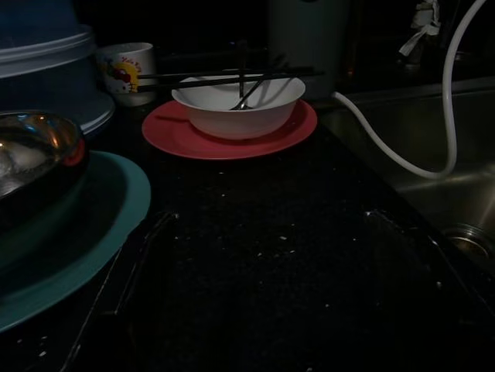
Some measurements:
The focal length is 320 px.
need width of the cup at (121,62) Answer: about 7.7 centimeters
Please tell me the depth of the bowl at (43,151) as seen from the camera. Answer: about 25.2 centimeters
Range to the cup at (121,62)? Answer: about 45.9 centimeters
